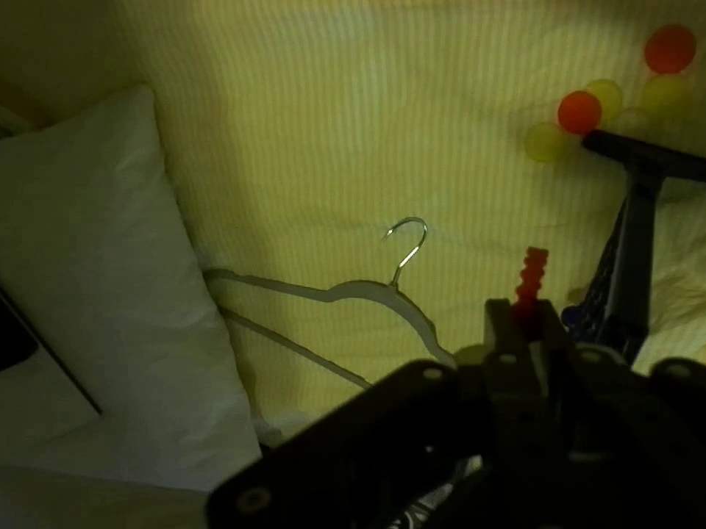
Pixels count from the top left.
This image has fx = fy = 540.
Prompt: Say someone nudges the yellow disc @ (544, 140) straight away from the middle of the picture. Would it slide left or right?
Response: right

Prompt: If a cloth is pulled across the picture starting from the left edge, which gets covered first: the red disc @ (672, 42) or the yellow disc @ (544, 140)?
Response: the yellow disc

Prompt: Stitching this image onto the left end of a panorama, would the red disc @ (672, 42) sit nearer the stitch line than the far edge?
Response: yes

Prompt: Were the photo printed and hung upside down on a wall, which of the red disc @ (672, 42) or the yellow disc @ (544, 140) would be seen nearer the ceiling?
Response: the yellow disc

